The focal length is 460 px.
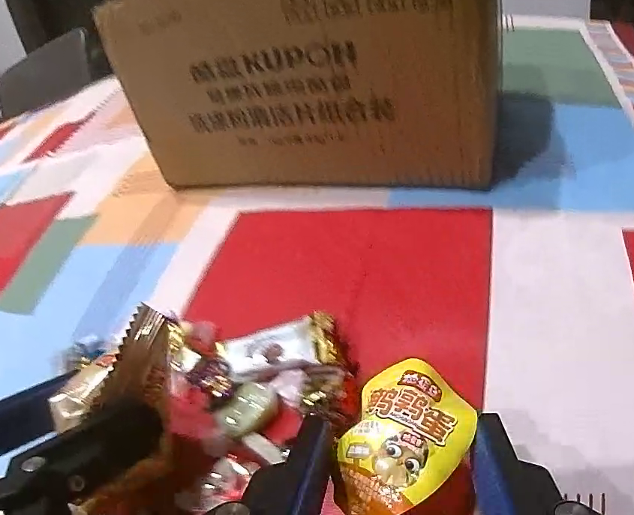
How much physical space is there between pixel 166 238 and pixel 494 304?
0.212 metres

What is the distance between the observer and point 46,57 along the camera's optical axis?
821 mm

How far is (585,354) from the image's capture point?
164mm

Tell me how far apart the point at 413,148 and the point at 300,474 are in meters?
0.195

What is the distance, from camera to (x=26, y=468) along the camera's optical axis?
9.3cm

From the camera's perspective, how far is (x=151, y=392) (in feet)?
0.467

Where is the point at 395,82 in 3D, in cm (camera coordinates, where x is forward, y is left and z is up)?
(21.9, -3.7, 8.8)

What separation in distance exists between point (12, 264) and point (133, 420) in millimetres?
319

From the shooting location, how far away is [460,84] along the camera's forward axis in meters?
0.206

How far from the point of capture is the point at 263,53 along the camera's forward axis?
0.231 metres

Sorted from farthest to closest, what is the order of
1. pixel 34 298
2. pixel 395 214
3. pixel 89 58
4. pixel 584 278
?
pixel 89 58, pixel 34 298, pixel 395 214, pixel 584 278

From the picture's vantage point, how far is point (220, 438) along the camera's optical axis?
0.573ft

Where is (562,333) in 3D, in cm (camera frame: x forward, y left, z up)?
(17.4, -10.3, -3.1)

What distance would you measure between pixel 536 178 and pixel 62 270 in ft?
1.102

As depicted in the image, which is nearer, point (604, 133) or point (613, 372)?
point (613, 372)

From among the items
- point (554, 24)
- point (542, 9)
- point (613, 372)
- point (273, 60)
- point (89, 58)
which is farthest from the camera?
point (542, 9)

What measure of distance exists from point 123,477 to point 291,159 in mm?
207

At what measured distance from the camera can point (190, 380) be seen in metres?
0.193

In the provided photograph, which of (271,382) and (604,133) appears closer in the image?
(271,382)

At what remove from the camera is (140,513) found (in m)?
0.149

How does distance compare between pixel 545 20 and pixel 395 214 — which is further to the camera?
pixel 545 20

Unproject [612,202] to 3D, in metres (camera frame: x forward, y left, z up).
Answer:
(0.221, -0.163, 0.035)

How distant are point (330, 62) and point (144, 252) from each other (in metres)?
0.170
